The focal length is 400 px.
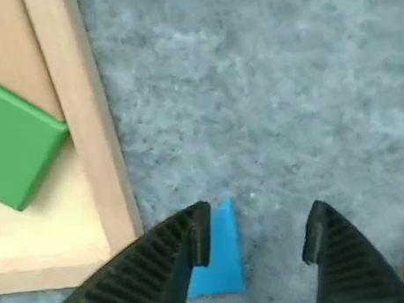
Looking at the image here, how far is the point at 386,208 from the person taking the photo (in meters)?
0.130

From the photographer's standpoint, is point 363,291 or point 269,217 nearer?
point 363,291

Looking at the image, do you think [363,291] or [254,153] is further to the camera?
[254,153]

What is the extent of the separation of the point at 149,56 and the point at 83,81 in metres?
0.019

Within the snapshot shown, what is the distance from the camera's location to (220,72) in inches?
4.54

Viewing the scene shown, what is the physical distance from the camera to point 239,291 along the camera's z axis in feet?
0.489

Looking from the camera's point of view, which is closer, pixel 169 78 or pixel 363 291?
pixel 363 291

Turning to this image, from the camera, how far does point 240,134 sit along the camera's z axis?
12.4 centimetres

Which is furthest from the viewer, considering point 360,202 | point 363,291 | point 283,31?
point 360,202

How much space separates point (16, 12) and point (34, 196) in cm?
5.8

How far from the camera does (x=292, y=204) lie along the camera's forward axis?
13.3cm

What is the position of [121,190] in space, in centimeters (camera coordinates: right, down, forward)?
(-2.5, 1.2, 12.6)

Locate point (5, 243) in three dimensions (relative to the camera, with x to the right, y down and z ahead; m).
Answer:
(-0.069, 0.032, 0.148)

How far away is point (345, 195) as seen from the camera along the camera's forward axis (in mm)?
129

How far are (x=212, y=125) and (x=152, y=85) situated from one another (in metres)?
0.022

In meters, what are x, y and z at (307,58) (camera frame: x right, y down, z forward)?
(0.030, -0.027, 0.111)

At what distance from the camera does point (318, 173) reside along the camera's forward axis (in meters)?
0.127

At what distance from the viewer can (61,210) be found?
5.48 inches

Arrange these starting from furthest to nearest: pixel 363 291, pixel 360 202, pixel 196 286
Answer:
pixel 196 286
pixel 360 202
pixel 363 291

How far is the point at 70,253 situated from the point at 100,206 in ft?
0.090

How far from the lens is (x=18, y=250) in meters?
0.148

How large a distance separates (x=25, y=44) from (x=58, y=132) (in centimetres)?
2.5

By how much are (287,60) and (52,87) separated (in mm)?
66
